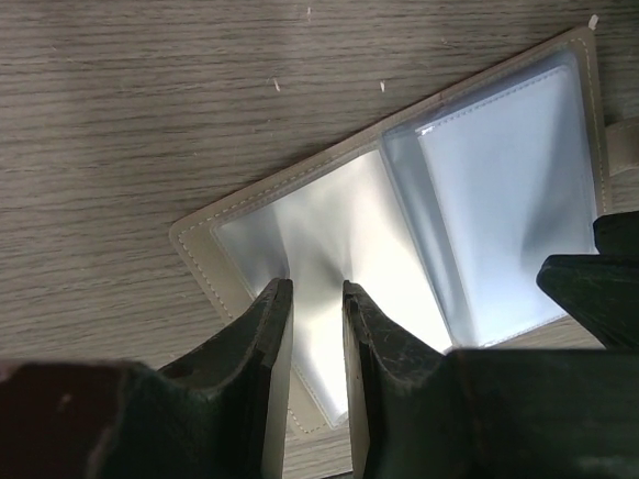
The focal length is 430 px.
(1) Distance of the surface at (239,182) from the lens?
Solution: About 14.1 cm.
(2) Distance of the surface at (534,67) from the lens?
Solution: About 14.4 cm.
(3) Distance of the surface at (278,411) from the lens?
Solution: About 10.2 cm.
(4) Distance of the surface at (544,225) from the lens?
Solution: About 15.9 cm.
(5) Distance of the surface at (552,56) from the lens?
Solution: About 14.6 cm.
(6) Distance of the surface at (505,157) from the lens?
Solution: About 14.6 cm.
